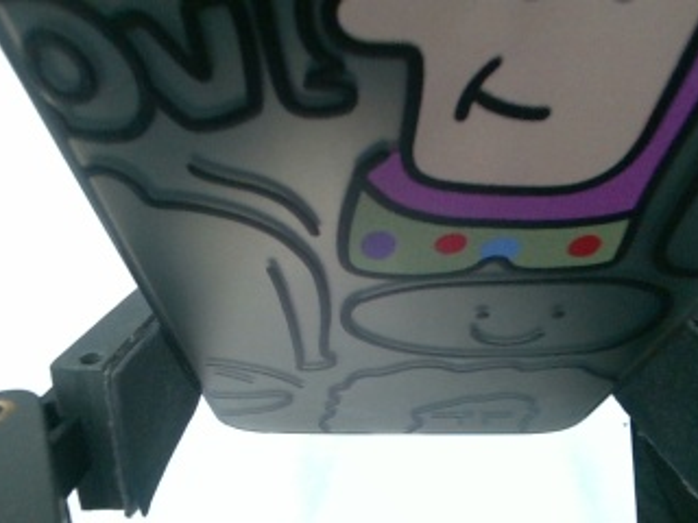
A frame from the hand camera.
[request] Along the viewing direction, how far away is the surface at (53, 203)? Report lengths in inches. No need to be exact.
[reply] 7 inches
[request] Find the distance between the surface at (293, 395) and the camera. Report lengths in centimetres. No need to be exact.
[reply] 9 centimetres
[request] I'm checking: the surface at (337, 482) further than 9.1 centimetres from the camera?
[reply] yep
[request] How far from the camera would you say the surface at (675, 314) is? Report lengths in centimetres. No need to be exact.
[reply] 6 centimetres
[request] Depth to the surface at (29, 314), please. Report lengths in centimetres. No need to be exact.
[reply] 17 centimetres
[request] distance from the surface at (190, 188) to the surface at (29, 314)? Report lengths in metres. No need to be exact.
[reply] 0.16 metres
